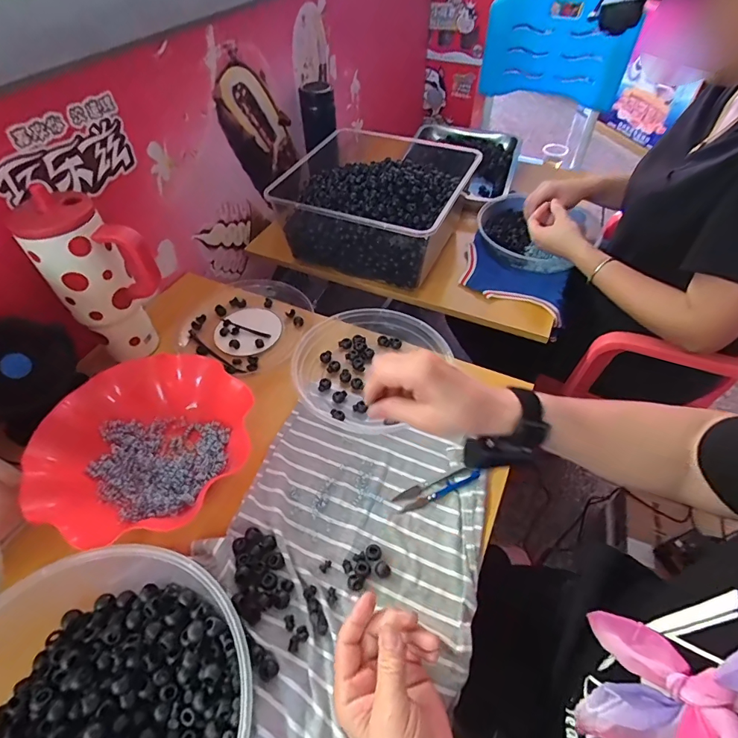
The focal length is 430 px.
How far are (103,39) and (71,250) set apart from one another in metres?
0.563

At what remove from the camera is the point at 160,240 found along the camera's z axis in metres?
0.685

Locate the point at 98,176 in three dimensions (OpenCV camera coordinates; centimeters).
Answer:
(-35.2, -25.1, 55.6)

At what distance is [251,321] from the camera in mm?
650

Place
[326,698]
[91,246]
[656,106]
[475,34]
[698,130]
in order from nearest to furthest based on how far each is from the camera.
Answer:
1. [326,698]
2. [91,246]
3. [698,130]
4. [475,34]
5. [656,106]

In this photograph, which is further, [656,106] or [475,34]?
[656,106]

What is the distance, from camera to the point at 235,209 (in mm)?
817

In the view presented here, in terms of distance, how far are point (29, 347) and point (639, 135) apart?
2826 millimetres

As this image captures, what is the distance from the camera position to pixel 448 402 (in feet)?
1.213

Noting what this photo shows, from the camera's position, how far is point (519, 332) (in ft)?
2.343

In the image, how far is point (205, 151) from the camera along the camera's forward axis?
27.48 inches

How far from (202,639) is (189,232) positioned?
2.066 feet

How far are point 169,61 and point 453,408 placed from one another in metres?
0.618

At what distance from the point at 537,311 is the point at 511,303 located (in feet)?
0.147

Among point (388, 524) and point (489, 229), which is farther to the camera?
point (489, 229)

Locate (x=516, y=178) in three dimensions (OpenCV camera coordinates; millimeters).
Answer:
(402, -520, 1164)

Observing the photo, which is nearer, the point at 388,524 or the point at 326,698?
the point at 326,698

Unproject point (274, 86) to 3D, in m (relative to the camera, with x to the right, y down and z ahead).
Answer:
(-0.178, -0.533, 0.803)

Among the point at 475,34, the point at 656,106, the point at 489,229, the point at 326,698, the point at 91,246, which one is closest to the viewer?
the point at 326,698

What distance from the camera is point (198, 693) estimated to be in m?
0.334

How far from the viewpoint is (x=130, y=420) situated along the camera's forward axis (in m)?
0.524

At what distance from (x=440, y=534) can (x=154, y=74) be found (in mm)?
695

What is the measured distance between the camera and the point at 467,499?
1.519 feet
